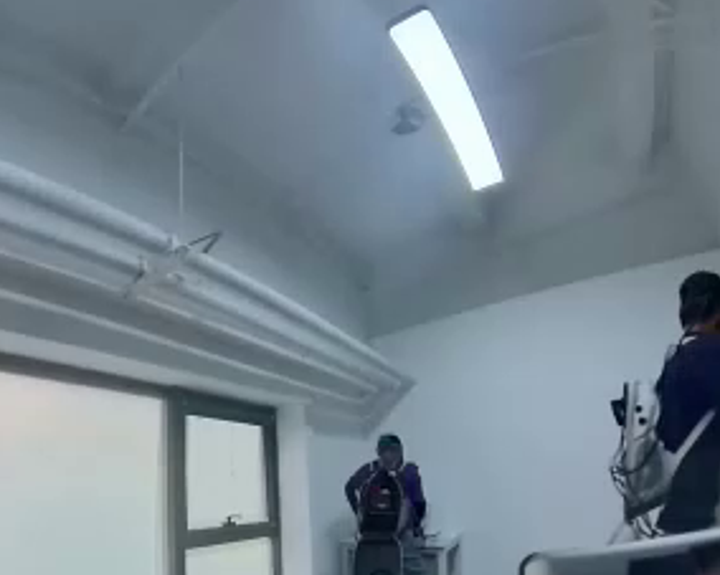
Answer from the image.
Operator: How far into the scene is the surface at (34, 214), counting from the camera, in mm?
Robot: Roughly 974 millimetres.
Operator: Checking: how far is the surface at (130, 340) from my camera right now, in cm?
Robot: Roughly 156.8 centimetres.
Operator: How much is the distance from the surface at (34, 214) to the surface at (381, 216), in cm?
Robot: Roughly 284.5 centimetres.
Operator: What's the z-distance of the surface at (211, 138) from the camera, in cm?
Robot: Roughly 244.9 centimetres.
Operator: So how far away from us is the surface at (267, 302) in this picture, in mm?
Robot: Roughly 1784 millimetres.
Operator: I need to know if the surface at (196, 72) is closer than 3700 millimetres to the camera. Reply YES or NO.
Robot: YES.
